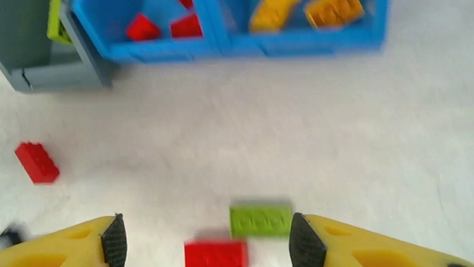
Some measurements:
Please say if the blue bin @ (273, 44) is on the left or right of the tool.
[A] left [B] right
Answer: B
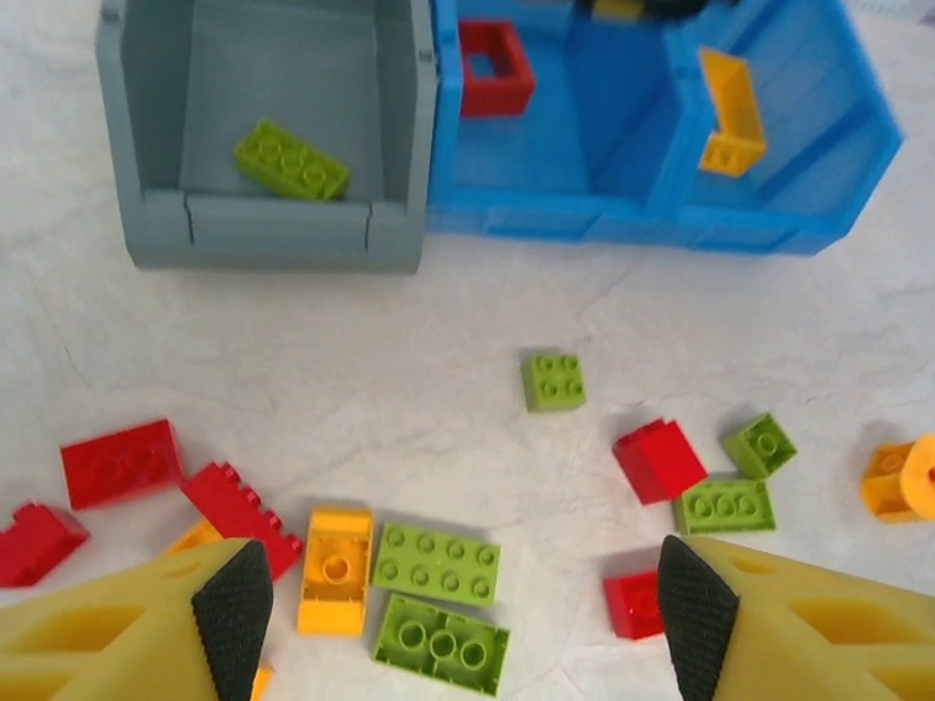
Please say if the grey bin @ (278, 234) is on the left or right of the tool.
[A] right [B] left
Answer: B
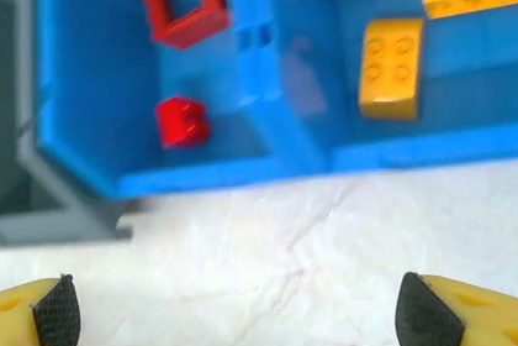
Please say if the blue bin @ (432, 145) is on the left or right of the tool.
[A] right [B] left
Answer: A
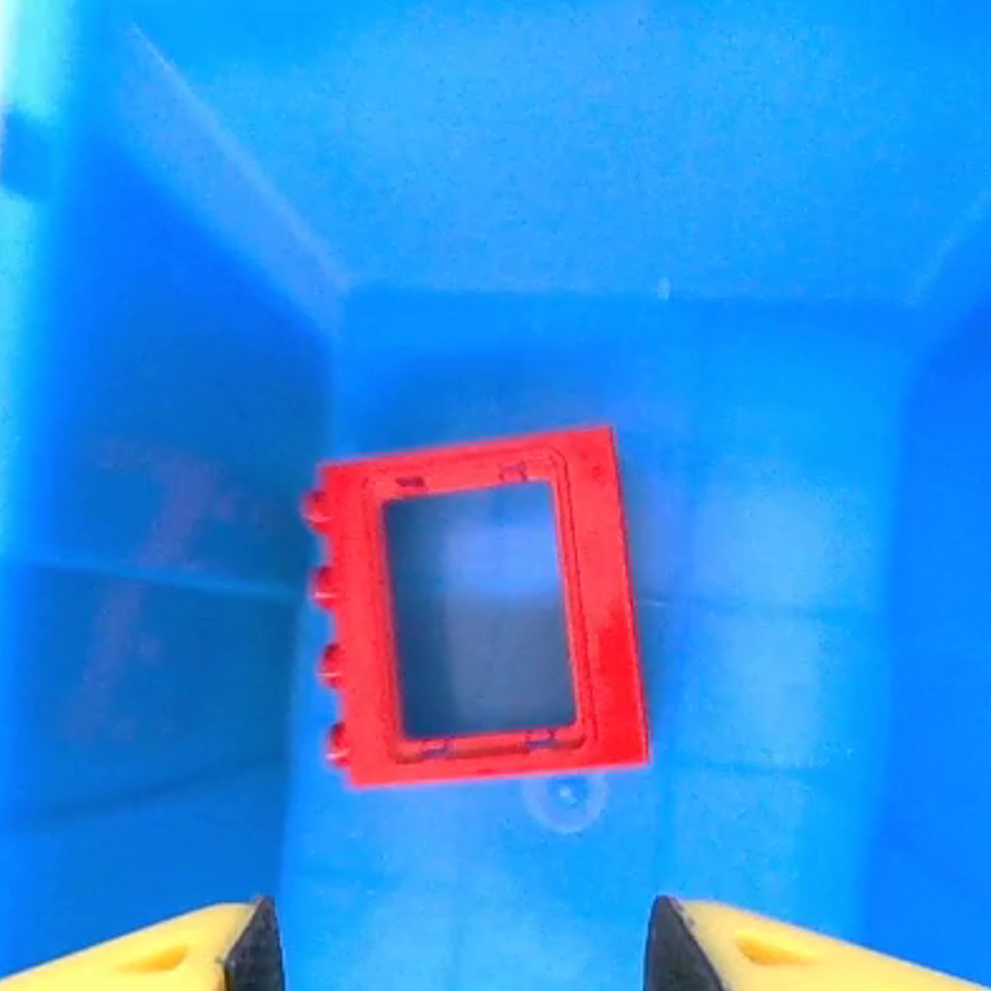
Please say if the blue bin @ (129, 477) is on the left or right of the tool.
[A] right [B] left
Answer: B
